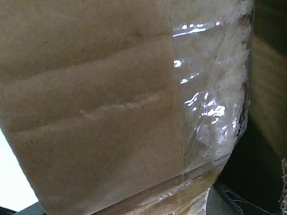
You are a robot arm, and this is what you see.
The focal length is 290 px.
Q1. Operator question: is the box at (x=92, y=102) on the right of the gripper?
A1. no

